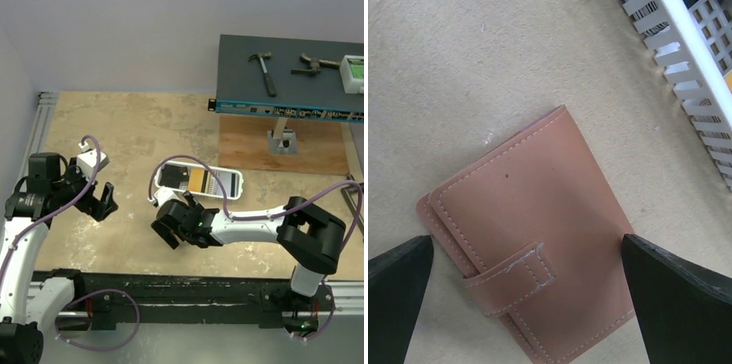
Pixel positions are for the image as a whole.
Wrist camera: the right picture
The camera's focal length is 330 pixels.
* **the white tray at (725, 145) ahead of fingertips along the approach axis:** 0.04 m
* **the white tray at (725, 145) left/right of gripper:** right
